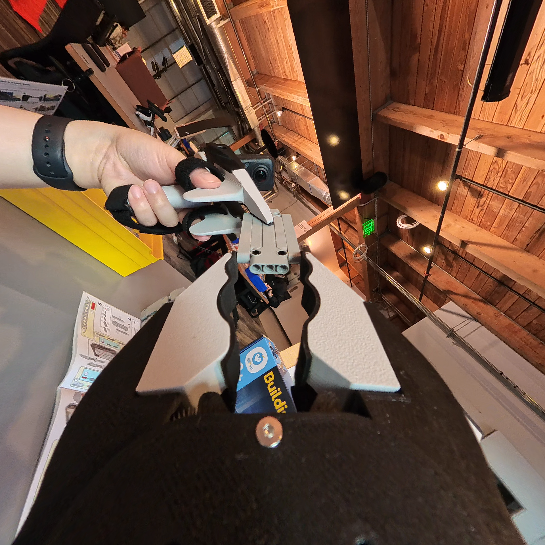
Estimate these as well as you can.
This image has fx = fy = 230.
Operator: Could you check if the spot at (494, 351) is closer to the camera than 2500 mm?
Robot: No
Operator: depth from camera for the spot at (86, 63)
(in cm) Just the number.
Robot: 111.6
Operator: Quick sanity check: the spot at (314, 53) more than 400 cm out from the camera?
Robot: No
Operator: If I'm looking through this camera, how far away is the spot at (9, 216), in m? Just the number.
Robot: 0.368
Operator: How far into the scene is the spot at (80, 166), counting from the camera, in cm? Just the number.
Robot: 20.8
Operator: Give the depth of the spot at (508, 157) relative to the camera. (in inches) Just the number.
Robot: 76.0
